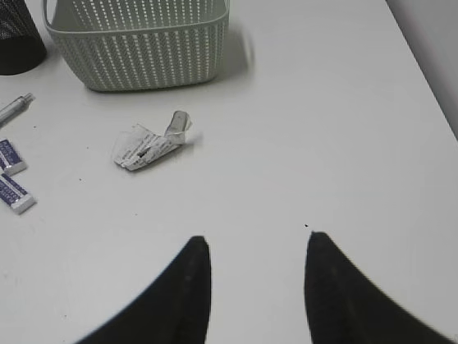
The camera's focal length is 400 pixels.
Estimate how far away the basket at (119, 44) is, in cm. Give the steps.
Actual size ≈ 18.3 cm
Edges: (57, 45), (222, 45)
Size in the image = 222 − 57 = 165 px
Depth = focal length × actual size ÷ size in the image = 400 × 18.3 ÷ 165 = 44.4 cm
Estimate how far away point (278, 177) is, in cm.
42.6
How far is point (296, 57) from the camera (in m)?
0.561
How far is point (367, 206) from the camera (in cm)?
40.6
